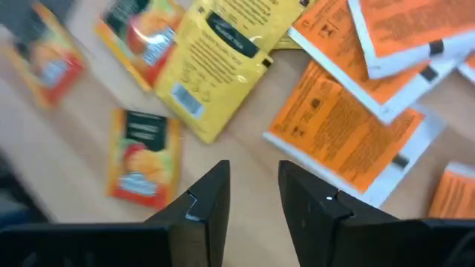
To make the small yellow-orange sachet @ x=141, y=155 bump the large yellow sachet @ x=222, y=51 by a sideways shove, should the shove go rightward or leftward, as the camera sees it?
(A) leftward
(B) rightward
(B) rightward
If only the left half of the picture were kept, would the small yellow-orange sachet @ x=141, y=155 be cropped out?
(A) no
(B) yes
(A) no
